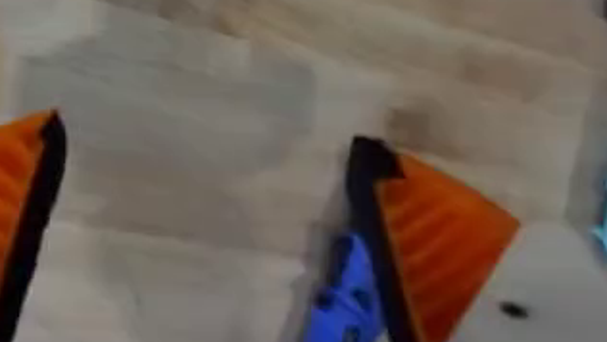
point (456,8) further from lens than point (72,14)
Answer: Yes.
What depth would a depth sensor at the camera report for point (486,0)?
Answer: 49.9 cm or so.
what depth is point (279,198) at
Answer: Maybe 47.2 cm.
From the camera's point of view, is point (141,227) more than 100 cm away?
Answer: No.
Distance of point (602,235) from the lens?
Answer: Estimated at 57.3 cm.
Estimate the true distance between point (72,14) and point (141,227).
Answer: Somewhere around 14.0 cm.
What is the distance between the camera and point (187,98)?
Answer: Around 43.2 cm.
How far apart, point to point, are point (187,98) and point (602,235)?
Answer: Somewhere around 33.7 cm.
